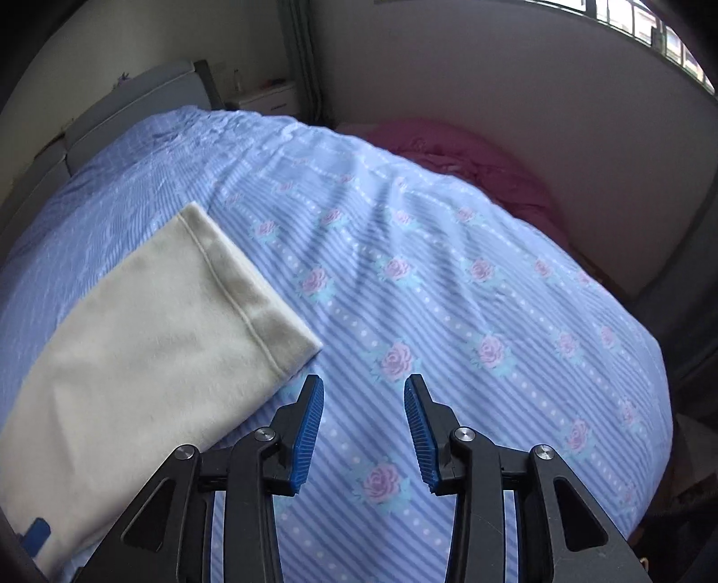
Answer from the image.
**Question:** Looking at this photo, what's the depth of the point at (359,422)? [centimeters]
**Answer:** I'd say 13.8 centimeters.

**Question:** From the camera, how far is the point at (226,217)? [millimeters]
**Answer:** Its depth is about 251 millimeters.

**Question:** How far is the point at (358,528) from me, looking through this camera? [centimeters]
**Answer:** 10.5 centimeters or so.

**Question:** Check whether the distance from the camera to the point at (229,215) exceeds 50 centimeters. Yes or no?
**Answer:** no

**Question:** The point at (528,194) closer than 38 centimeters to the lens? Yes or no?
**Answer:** no

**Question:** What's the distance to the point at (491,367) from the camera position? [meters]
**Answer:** Close to 0.150 meters.

